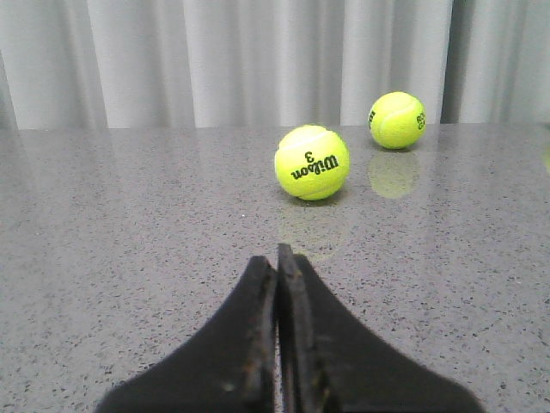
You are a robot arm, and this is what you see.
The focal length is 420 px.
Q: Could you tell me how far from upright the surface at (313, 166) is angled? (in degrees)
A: 14°
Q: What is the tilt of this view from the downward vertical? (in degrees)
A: 66°
